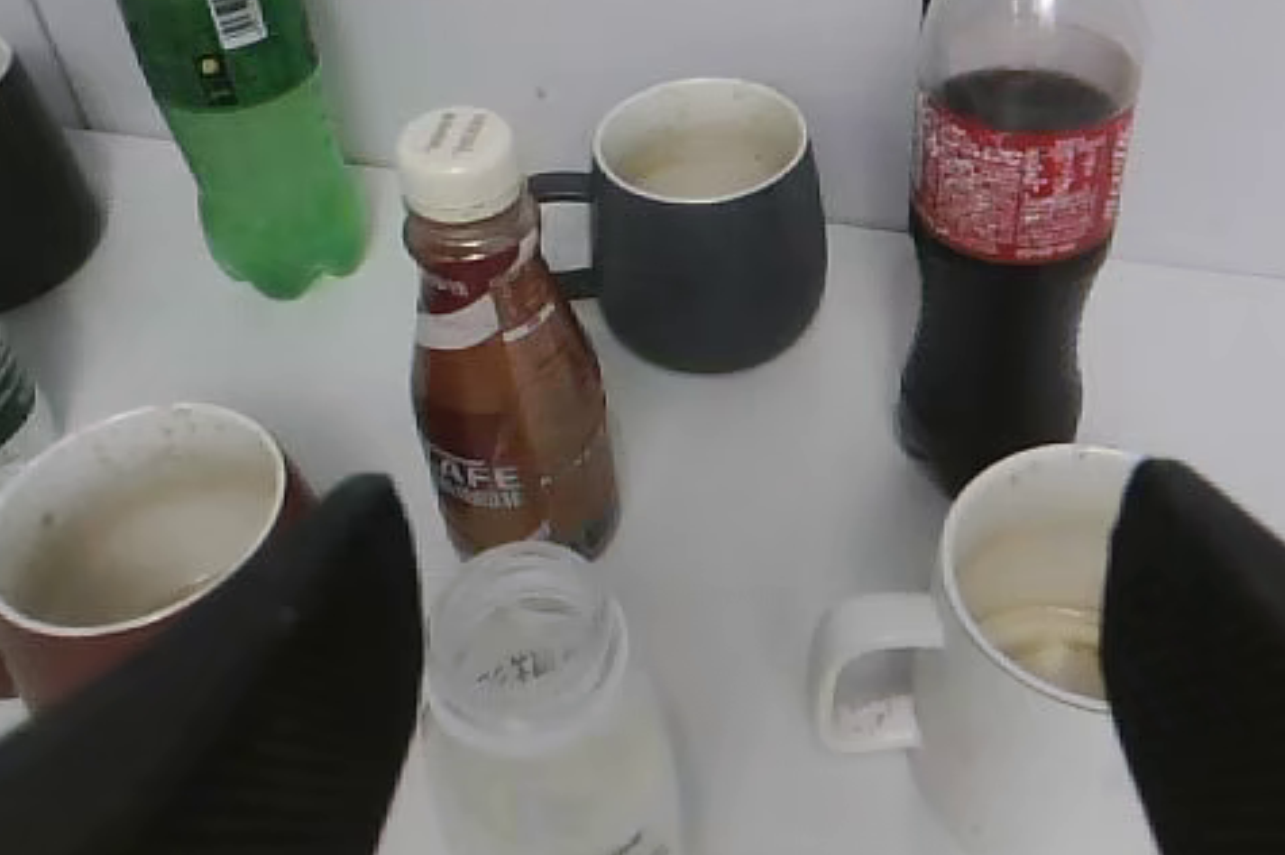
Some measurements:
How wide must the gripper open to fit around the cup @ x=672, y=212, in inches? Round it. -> Approximately 3 in
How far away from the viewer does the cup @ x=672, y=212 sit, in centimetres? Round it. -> Approximately 44 cm
